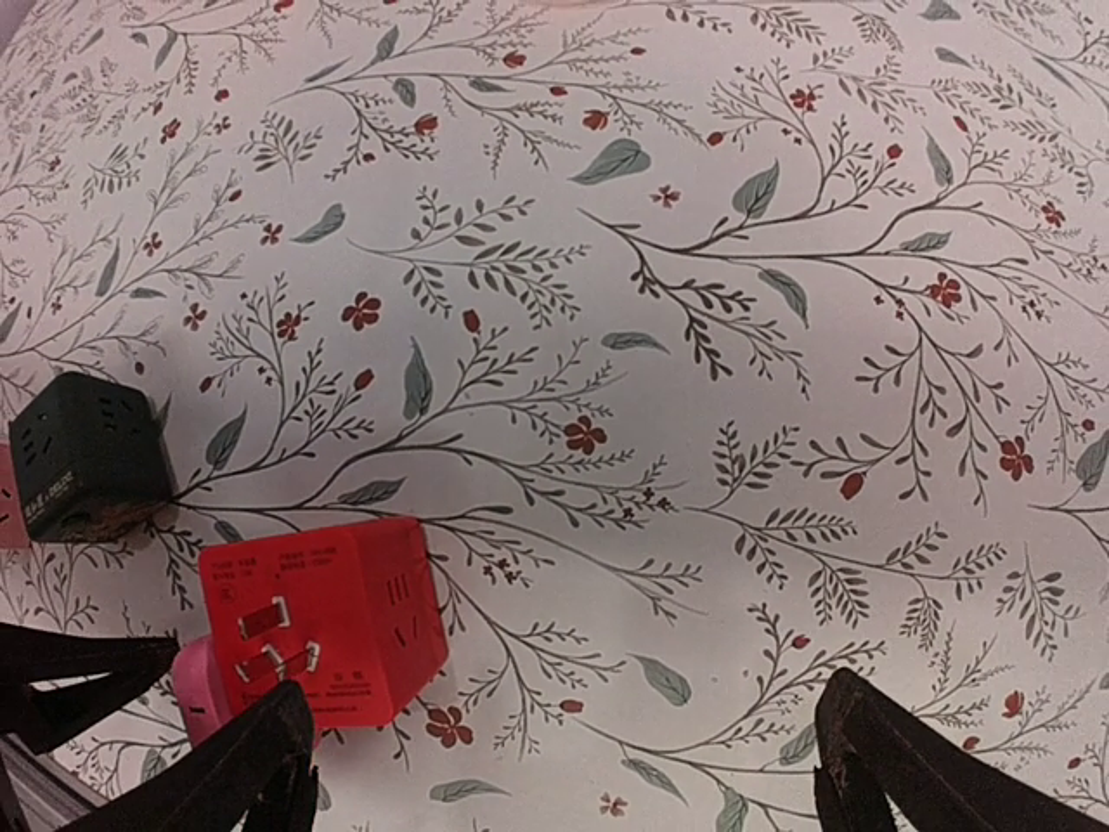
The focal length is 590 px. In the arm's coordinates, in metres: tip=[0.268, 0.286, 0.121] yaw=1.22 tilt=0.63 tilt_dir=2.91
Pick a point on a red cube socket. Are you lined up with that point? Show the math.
Red cube socket: at (324, 607)
Spot straight below the gripper: (588, 619)
Gap right in the image ≈ -0.072 m
Gap up in the image ≈ 0.011 m
Image right, in the arm's axes = (cos(yaw), sin(yaw)) = (cos(1.22), sin(1.22)) = (0.344, 0.939)
Image up, in the arm's axes = (-sin(yaw), cos(yaw)) = (-0.939, 0.344)
Move = gap right × image right + gap up × image up = -0.072 × (0.344, 0.939) + 0.011 × (-0.939, 0.344) = (-0.035, -0.064) m
Target = tip + move = (0.268, 0.286) + (-0.035, -0.064) = (0.233, 0.222) m
Distance to move = √((-0.035)² + (-0.064)²) = 0.073 m
Lined up (within 0.02 m)? 0.073 ≥ 0.02, so no
